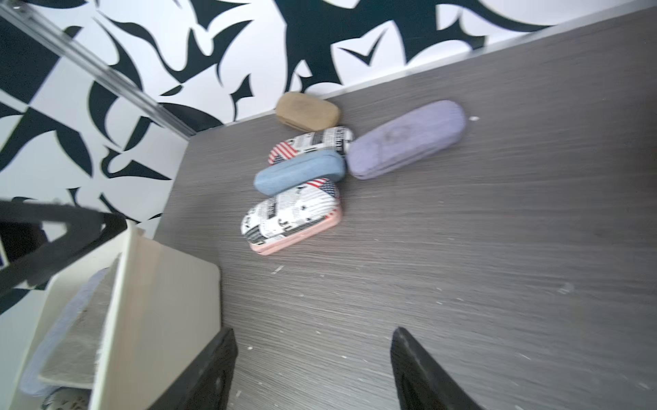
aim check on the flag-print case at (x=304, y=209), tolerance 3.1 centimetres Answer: nope
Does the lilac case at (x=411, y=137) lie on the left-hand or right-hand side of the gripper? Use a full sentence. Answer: To line up with the lilac case at (x=411, y=137), the gripper must shift right.
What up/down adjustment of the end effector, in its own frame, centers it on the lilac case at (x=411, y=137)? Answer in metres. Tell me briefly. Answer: It's 0.028 metres up in the gripper's frame.
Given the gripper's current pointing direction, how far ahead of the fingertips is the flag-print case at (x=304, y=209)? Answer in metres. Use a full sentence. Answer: The gripper's remaining advance to be level with the flag-print case at (x=304, y=209) is 0.219 metres.
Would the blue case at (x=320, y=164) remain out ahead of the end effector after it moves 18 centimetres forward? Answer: yep
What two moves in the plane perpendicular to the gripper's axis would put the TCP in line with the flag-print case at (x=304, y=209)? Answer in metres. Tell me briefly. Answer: You'd move 0.019 metres to the left and 0.057 metres down.
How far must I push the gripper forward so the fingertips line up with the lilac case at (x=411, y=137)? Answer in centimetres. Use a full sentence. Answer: For the fingertips to be even with the lilac case at (x=411, y=137), the arm must advance 25.6 centimetres.
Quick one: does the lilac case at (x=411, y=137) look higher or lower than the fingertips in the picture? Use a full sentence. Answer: The lilac case at (x=411, y=137) is higher in the picture.
